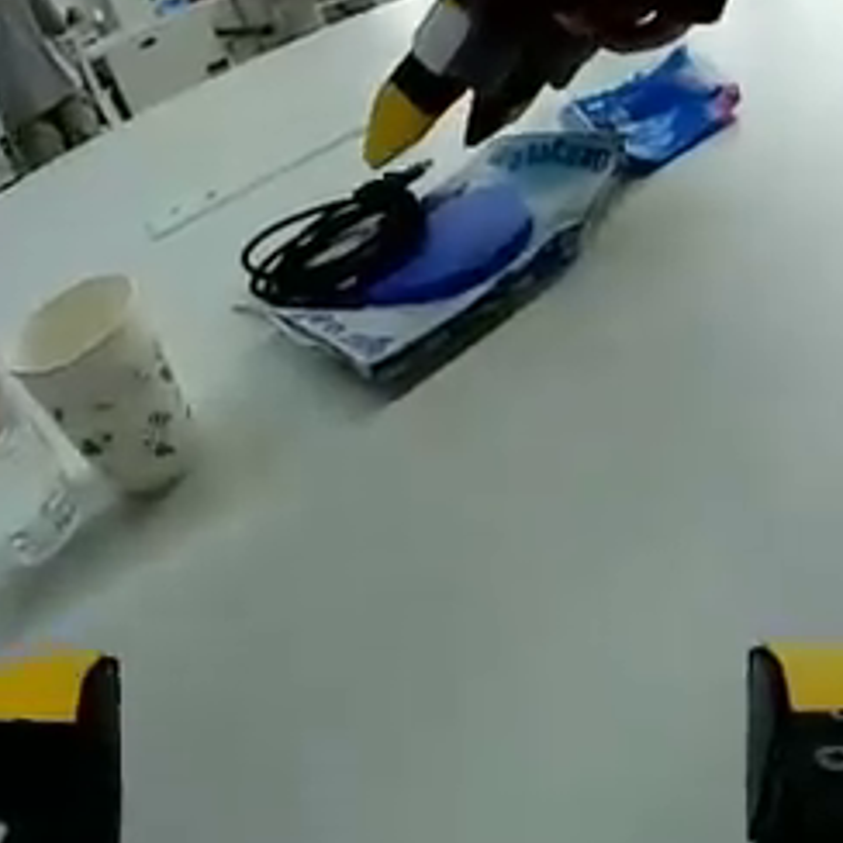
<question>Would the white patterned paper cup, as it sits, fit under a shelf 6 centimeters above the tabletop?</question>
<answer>No.</answer>
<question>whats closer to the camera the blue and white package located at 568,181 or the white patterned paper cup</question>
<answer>white patterned paper cup</answer>
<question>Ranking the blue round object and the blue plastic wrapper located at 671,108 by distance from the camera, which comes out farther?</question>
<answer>blue plastic wrapper</answer>
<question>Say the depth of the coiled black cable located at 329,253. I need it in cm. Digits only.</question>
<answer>40.3</answer>
